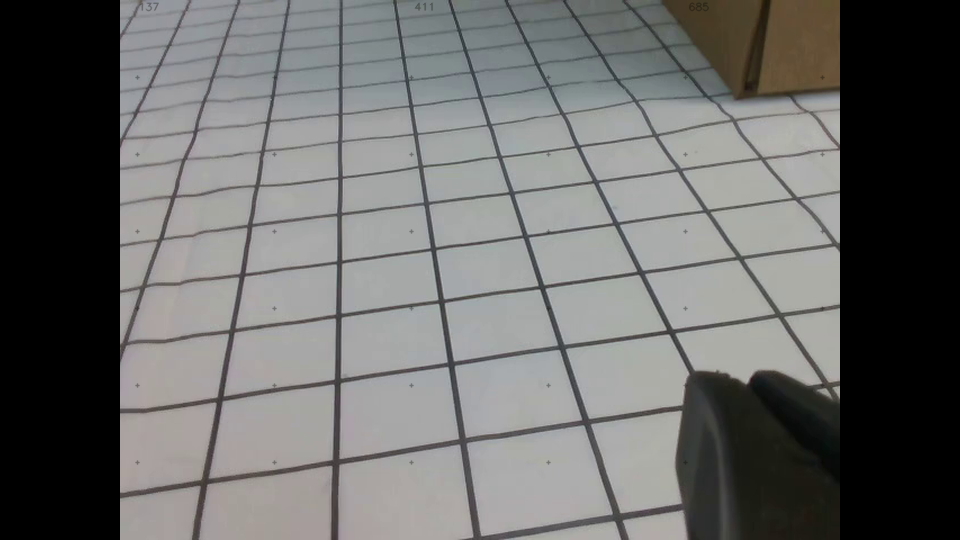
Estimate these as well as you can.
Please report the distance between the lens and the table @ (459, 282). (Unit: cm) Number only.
32.9

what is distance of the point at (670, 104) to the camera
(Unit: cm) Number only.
44.3

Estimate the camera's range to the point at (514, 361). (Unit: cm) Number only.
29.0

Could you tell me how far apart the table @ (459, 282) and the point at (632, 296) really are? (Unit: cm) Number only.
8.1

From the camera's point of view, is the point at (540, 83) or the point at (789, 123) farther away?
point at (540, 83)

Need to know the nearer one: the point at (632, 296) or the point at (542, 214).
point at (632, 296)

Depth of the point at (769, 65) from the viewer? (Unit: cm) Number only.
41.9

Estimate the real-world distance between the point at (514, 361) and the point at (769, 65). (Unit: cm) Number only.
26.4

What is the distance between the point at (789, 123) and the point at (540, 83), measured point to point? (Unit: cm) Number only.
16.4

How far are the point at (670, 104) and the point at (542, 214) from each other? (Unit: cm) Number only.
14.2

